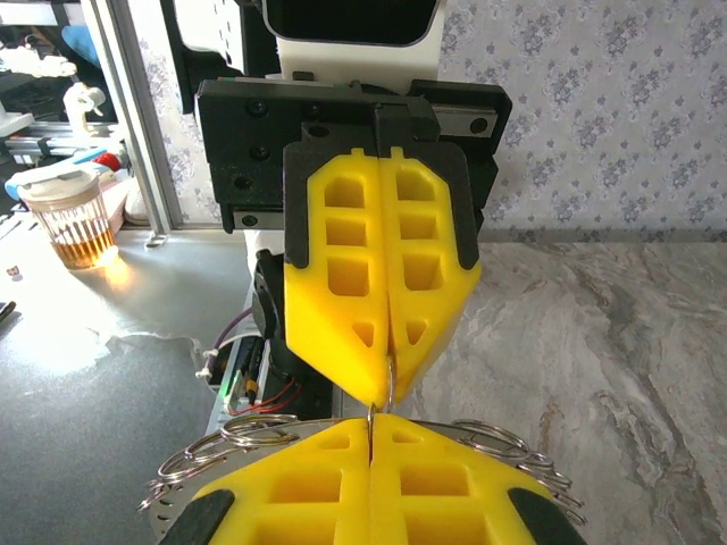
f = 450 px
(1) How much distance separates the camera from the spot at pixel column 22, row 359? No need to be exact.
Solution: Maybe 19 inches.
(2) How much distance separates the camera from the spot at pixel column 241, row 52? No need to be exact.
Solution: Maybe 9 inches.
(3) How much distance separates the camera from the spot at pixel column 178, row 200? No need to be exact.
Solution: Maybe 28 inches.
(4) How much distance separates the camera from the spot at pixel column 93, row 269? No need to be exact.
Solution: Maybe 25 inches.
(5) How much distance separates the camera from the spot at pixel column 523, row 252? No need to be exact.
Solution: Maybe 27 inches.
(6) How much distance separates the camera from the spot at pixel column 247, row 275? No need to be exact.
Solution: Maybe 25 inches.
